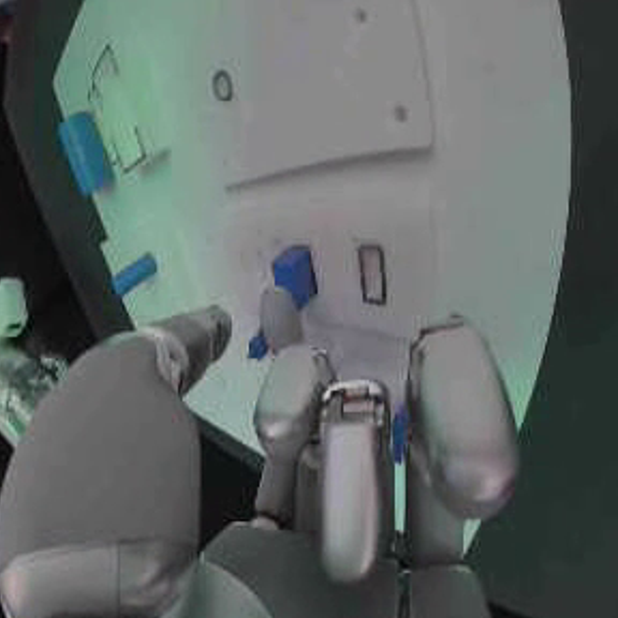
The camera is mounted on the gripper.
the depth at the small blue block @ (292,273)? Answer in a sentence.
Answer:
I'd estimate 13.7 centimeters.
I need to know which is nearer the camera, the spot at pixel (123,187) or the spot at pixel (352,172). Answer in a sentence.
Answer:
It's the spot at pixel (352,172).
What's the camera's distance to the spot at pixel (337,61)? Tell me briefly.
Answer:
Close to 10.0 centimeters.
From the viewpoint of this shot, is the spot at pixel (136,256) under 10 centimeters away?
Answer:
no
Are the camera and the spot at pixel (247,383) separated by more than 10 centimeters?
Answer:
yes
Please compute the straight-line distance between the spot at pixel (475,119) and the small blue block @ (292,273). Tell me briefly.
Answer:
Just about 9.3 centimeters.
